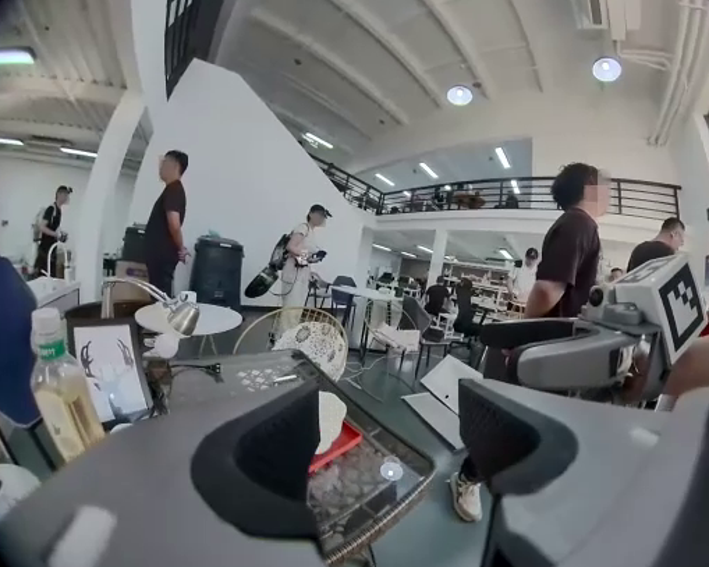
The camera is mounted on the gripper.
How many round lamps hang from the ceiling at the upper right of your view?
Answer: There are two round lamps.
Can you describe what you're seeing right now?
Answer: I see a large white indoor hall with several people standing around, tables and chairs, an upper level with a black railing, and gripper jaws near a glass-topped table in front.
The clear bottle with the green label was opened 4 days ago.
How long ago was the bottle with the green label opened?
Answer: 4 days ago
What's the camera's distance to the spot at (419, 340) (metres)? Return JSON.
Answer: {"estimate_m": 1.80}
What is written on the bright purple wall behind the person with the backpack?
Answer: The wall is white, not purple.
